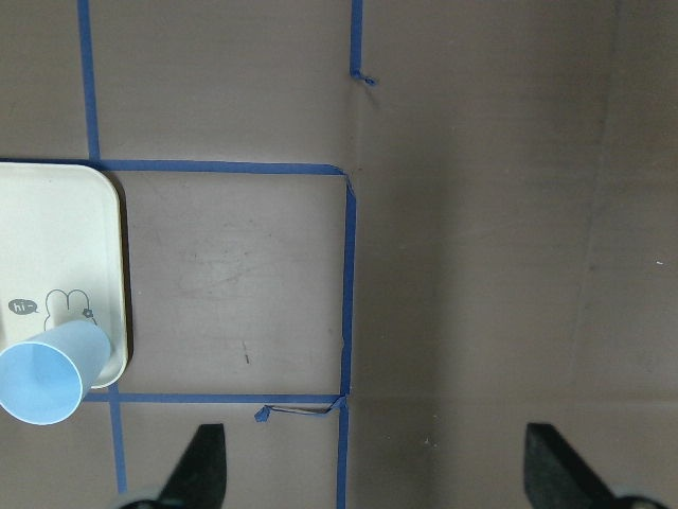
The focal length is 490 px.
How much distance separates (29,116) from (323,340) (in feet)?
1.137

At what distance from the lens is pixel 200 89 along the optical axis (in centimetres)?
44.5

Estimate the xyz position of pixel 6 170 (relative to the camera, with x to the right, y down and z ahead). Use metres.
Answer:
(-0.312, -0.077, 0.452)

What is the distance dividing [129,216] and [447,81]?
1.065ft

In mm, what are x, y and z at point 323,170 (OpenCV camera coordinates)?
(-19, -79, 465)

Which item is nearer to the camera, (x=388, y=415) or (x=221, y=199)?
(x=221, y=199)

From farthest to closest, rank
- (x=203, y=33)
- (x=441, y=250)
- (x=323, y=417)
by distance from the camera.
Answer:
1. (x=323, y=417)
2. (x=441, y=250)
3. (x=203, y=33)

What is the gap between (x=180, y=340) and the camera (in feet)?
1.631

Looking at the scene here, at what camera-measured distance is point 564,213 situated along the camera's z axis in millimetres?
483

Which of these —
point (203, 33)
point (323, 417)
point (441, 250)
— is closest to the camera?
point (203, 33)

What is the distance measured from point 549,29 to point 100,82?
0.409m

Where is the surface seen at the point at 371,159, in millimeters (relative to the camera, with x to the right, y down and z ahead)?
(26, -89, 464)

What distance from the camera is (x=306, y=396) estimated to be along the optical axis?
0.515 m

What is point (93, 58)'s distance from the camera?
43.6 centimetres

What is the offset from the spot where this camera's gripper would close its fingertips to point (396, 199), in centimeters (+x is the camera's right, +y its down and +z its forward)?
(4.0, -11.1, 31.3)

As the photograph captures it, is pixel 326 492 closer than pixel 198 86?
No

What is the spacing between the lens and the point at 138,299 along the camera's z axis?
487mm

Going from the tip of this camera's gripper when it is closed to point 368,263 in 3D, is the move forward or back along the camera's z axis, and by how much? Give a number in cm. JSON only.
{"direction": "forward", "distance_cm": 32.6}

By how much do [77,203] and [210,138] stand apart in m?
0.140

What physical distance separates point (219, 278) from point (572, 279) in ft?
1.166

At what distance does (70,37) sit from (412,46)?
304 millimetres

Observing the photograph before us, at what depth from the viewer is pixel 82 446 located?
20.49 inches

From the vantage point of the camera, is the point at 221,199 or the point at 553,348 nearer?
the point at 221,199

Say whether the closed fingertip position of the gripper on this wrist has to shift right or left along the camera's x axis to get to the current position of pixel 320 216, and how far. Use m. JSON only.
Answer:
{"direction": "left", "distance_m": 0.034}

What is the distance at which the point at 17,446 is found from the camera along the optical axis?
0.518 metres

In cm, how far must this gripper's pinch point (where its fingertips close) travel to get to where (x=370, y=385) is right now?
36.4

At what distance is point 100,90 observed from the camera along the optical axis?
0.442 metres
